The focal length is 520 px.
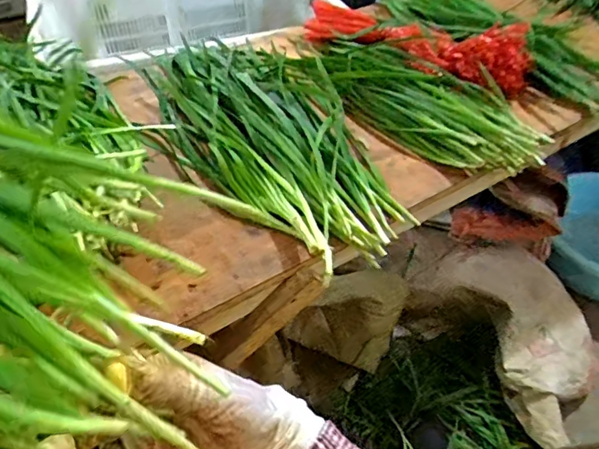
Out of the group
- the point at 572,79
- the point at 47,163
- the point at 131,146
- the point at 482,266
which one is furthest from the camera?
the point at 482,266

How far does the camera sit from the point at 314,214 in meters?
0.515

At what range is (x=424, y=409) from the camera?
2.757ft

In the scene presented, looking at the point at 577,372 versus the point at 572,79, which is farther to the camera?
the point at 577,372

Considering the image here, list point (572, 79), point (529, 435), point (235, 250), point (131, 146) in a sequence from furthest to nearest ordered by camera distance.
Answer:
1. point (529, 435)
2. point (572, 79)
3. point (131, 146)
4. point (235, 250)

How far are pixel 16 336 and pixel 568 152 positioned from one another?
85.6 centimetres

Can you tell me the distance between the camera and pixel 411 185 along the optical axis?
1.945ft

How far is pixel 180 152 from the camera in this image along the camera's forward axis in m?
0.619

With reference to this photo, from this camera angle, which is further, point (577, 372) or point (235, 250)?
point (577, 372)

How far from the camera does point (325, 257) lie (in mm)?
480

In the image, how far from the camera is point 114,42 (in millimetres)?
1308

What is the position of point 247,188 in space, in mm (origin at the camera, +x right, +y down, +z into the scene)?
(-56, -39, 553)

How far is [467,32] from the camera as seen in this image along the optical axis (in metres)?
0.702

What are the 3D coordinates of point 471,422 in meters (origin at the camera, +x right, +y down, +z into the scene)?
(0.273, 0.314, 0.817)

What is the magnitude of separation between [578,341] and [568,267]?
137 mm

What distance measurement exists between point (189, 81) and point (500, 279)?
0.593 m

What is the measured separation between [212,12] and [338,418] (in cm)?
104.1

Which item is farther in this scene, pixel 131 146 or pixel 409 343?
pixel 409 343

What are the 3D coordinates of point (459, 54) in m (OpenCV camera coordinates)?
(0.187, -0.198, 0.602)

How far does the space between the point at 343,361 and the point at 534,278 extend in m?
0.344

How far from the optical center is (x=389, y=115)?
635 mm

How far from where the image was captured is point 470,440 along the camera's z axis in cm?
80.4

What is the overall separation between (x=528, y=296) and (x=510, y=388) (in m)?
0.151
